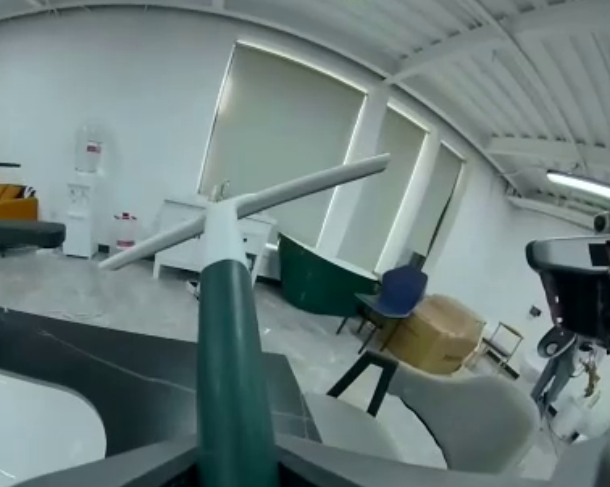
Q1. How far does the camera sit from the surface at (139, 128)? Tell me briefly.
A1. About 227 centimetres.

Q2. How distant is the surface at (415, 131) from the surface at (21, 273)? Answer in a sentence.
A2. I'd say 498 centimetres.

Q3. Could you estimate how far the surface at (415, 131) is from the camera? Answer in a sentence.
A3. It's roughly 356 centimetres from the lens.

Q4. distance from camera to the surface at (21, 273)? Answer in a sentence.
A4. The camera is 128 centimetres from the surface at (21, 273).

